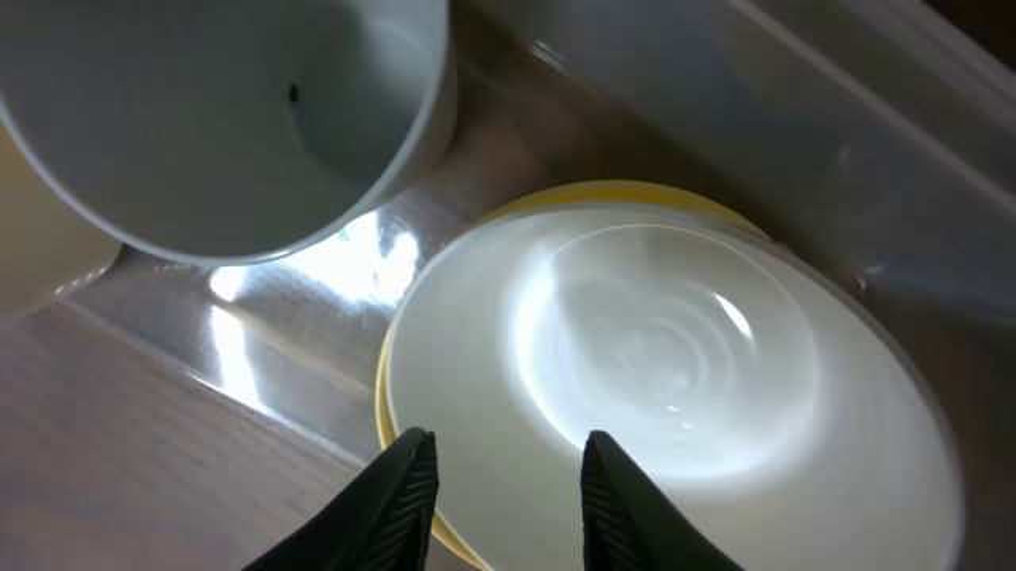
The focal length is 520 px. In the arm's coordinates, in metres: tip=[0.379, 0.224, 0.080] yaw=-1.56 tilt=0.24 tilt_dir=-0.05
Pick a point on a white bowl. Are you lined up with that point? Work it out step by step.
White bowl: at (619, 318)
Going straight down, the gripper lands at: (500, 344)
Error right in the picture ≈ 0.039 m
Error up in the picture ≈ 0.009 m
Picture right, in the arm's axes = (cos(yaw), sin(yaw)) = (cos(-1.56), sin(-1.56)) = (0.011, -1.000)
Picture up, in the arm's axes = (-sin(yaw), cos(yaw)) = (1.000, 0.011)
Move = error right × picture right + error up × picture up = 0.039 × (0.011, -1.000) + 0.009 × (1.000, 0.011) = (0.009, -0.039) m
Goal = tip + move = (0.379, 0.224) + (0.009, -0.039) = (0.388, 0.185) m
Length of the move = √(0.009² + (-0.039)²) = 0.040 m
Lined up (within 0.02 m)? 0.040 ≥ 0.02, so no
